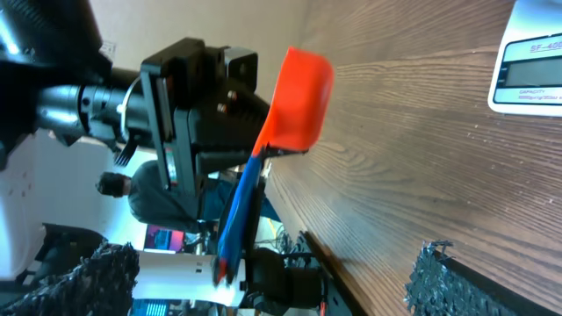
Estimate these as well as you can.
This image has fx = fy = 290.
Which way is the scale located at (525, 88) from the gripper, left or right?
right

Point the gripper at the scale: going by the camera picture, up or down?
up

Quick one: depth of the scale (cm)? Roughly is fine.
24

